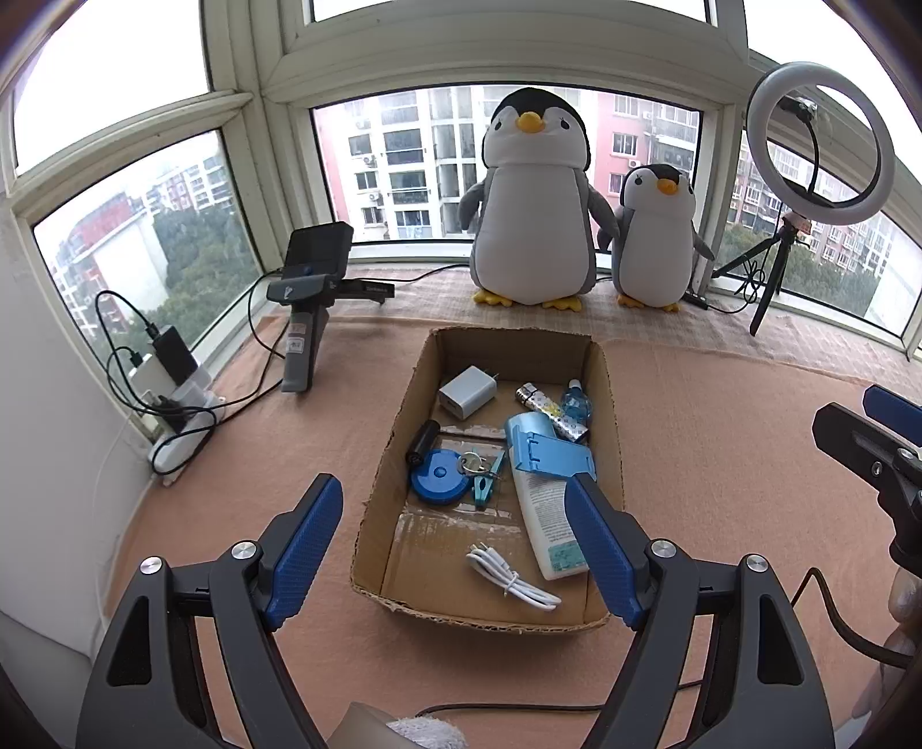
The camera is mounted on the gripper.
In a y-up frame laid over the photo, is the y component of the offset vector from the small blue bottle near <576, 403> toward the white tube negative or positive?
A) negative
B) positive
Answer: A
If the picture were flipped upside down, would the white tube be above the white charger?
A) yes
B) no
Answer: A
